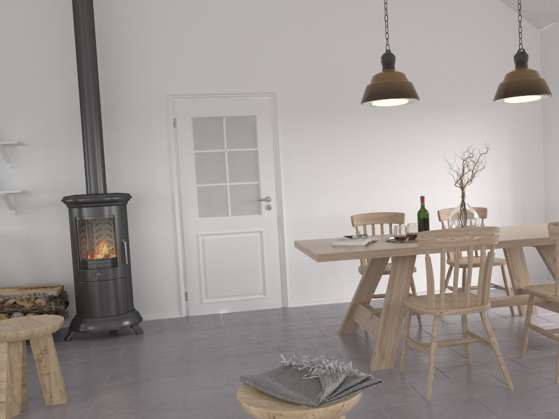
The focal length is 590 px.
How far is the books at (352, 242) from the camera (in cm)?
408.2
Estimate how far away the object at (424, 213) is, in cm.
413.4
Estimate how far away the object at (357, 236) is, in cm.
407.8
